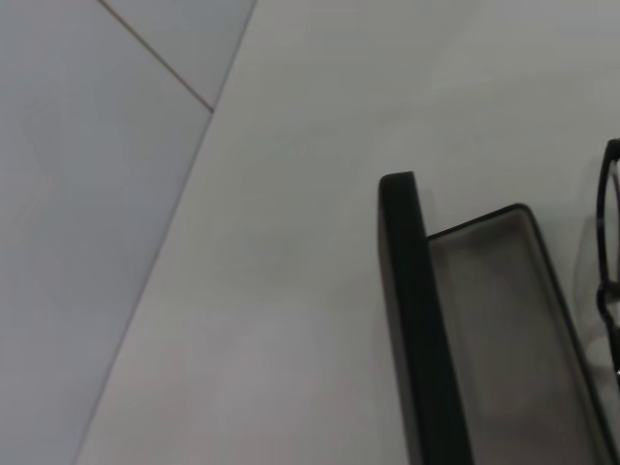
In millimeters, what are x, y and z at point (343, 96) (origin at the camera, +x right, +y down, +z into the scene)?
(24, -98, 428)

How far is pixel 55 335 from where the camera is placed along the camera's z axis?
1.280 ft

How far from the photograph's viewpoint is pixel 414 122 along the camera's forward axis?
378 mm

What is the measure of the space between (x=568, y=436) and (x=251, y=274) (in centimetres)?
21.2

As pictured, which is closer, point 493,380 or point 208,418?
point 493,380

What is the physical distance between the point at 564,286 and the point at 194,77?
0.337 metres

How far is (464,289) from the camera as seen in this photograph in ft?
0.987

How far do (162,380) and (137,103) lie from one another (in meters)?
0.204

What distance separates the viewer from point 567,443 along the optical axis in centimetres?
24.4

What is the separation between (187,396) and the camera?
371 mm

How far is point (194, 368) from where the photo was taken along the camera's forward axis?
14.91 inches

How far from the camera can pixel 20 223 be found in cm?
37.3

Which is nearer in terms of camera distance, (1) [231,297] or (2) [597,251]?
(2) [597,251]

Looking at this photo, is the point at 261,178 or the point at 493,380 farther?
the point at 261,178

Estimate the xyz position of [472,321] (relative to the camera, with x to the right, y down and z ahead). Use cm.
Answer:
(7.9, 4.3, 29.1)

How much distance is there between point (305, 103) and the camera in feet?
1.467

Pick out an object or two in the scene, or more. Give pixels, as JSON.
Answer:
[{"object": "black glasses case", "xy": [428, 330]}]

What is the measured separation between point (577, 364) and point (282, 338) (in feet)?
0.530
